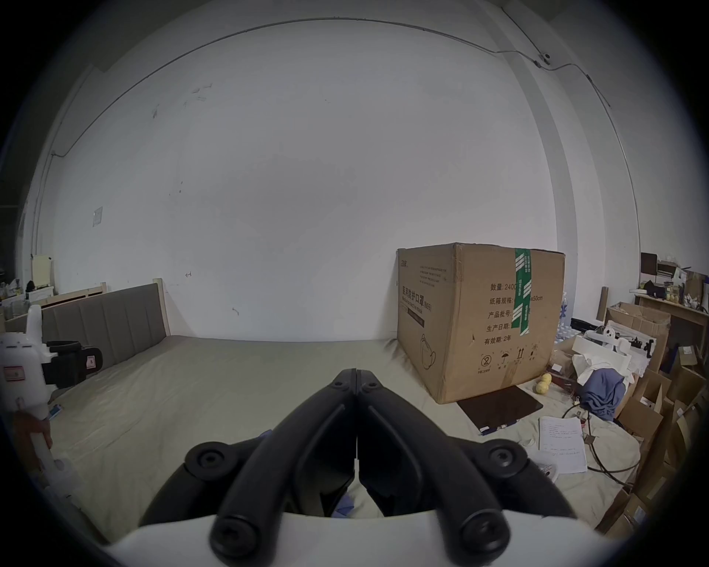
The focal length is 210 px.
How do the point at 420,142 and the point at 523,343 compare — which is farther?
the point at 420,142

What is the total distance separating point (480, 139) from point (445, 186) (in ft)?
1.684

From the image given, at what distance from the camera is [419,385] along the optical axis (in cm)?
67.3

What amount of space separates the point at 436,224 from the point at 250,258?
1.047 m

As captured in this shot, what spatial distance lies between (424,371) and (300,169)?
1142mm

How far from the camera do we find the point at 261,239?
3.443ft

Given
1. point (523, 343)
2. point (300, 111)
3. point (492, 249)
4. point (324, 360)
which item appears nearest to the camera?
point (492, 249)

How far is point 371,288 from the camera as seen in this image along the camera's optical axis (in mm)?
1124

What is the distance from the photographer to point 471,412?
1.610 ft

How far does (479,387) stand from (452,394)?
0.102m

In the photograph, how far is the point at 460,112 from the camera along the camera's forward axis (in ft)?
3.269

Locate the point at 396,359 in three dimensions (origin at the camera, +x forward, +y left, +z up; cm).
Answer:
(89.1, -19.0, -33.8)

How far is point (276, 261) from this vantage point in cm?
107.0

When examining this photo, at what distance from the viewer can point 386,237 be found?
109.3 centimetres

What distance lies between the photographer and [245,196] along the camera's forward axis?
101.0cm

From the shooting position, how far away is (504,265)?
20.09 inches

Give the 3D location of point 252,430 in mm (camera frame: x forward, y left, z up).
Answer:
(431, 274, -395)

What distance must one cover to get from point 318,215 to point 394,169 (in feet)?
1.623

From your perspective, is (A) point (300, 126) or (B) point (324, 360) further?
(A) point (300, 126)

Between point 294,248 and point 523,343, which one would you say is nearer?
point 523,343

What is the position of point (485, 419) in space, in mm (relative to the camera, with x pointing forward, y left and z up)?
(446, -379, -390)

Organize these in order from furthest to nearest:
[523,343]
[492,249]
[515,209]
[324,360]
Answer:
[515,209] > [324,360] > [523,343] > [492,249]

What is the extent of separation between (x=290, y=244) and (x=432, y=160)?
949 mm
